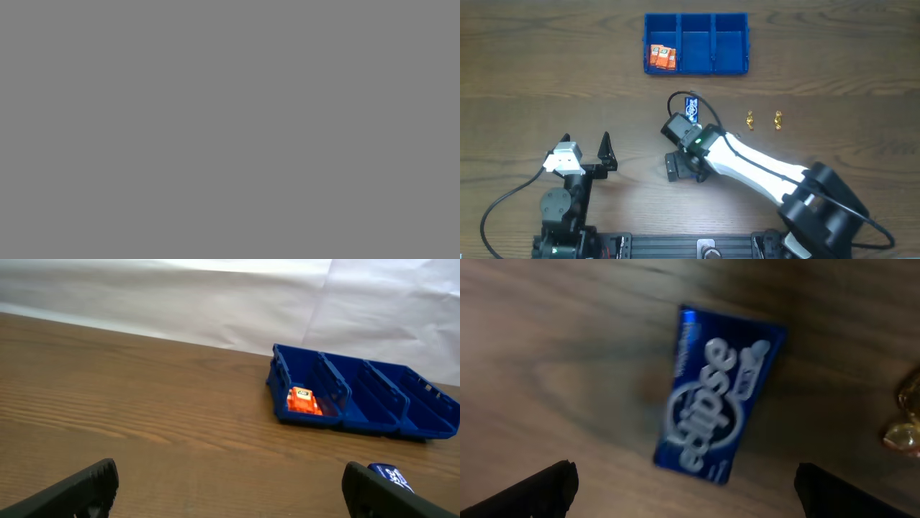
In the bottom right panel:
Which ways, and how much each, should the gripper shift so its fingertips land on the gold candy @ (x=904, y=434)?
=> 10 cm right, then 1 cm up, then 1 cm forward.
